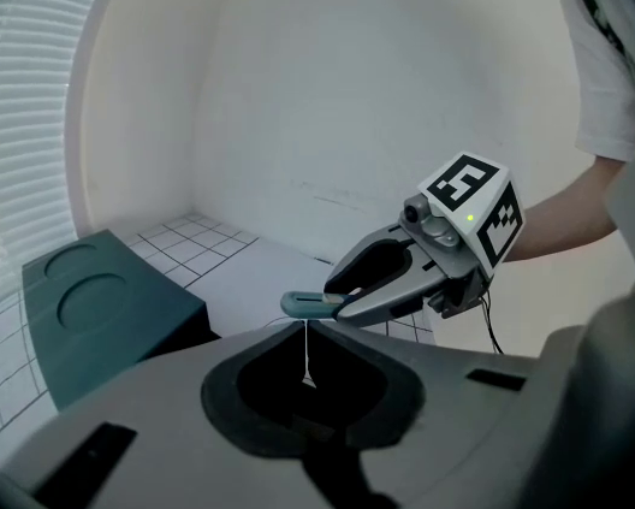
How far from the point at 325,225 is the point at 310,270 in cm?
9.5

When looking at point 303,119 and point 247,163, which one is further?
point 247,163

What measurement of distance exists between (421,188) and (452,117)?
23.1 centimetres

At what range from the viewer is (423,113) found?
239mm

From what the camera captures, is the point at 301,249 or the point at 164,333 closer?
the point at 164,333

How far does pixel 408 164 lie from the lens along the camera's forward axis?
28.4 centimetres

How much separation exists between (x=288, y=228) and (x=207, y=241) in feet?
0.586

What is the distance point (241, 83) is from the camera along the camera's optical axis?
0.270 m

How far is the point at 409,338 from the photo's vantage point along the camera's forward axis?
9.76 inches

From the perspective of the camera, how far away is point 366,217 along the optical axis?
341mm

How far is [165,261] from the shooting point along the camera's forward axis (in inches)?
10.05

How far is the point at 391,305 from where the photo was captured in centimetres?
13.5

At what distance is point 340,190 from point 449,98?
270 mm

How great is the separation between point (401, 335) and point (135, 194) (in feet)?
1.824

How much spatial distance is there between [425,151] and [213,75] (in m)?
0.498

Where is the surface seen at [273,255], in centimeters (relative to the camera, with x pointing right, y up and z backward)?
(-9.0, -0.3, -36.4)

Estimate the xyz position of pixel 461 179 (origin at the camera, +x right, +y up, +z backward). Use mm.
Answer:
(121, 58, -123)

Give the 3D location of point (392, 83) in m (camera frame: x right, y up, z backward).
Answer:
(0.140, 0.293, -0.228)

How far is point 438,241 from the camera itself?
13.6 centimetres

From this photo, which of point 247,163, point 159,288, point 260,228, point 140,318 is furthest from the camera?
point 260,228

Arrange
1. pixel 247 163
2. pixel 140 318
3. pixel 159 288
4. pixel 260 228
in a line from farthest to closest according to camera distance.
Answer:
1. pixel 260 228
2. pixel 247 163
3. pixel 159 288
4. pixel 140 318

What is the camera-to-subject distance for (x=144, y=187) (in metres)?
0.274

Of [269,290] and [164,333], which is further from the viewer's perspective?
[269,290]
